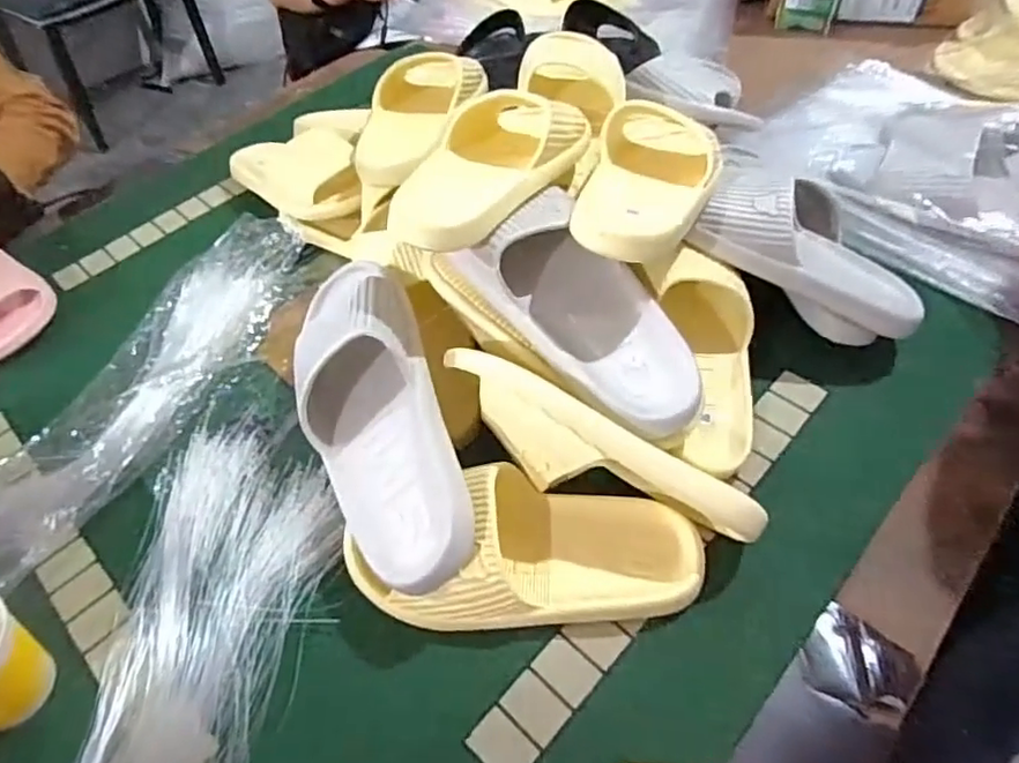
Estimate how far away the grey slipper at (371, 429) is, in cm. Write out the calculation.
Edges: (333, 273), (431, 590)
Actual span parallel to the image plane ≈ 25.0 cm
Apparent span = √((431 - 333)² + (590 - 273)²) = 332 px
Focal length ≈ 700 px
Distance = focal length × actual span / apparent span = 700 × 25.0 / 332 = 52.7 cm
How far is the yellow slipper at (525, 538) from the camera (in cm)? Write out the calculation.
Edges: (343, 561), (700, 533)
Actual span parallel to the image plane ≈ 25.4 cm
Apparent span = √((700 - 343)² + (561 - 533)²) = 358 px
Distance = focal length × actual span / apparent span = 700 × 25.4 / 358 = 49.7 cm
